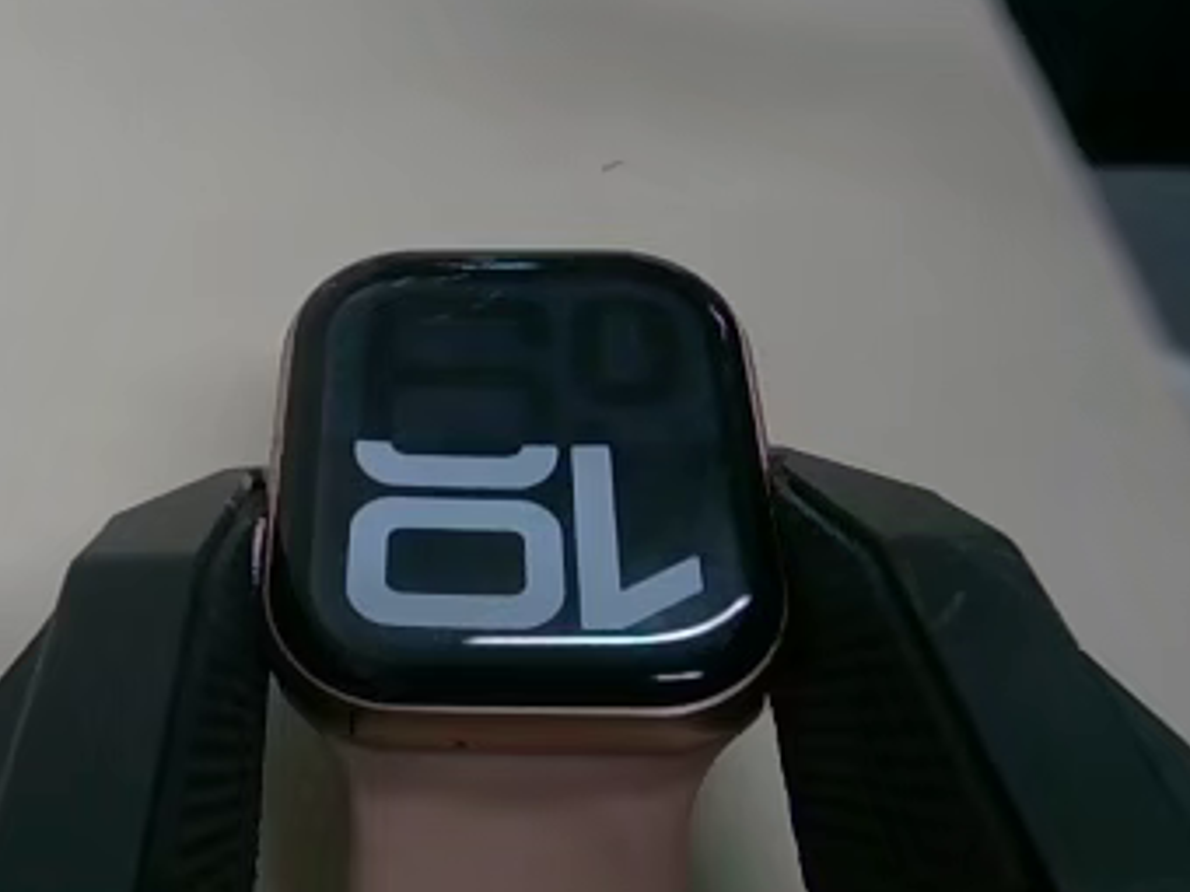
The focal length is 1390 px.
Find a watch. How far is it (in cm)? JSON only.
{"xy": [526, 599], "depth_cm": 8.6}
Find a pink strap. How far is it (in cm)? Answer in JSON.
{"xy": [519, 879], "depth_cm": 8.7}
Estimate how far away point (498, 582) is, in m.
0.087
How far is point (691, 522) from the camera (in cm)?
9.0
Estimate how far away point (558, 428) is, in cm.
9.5
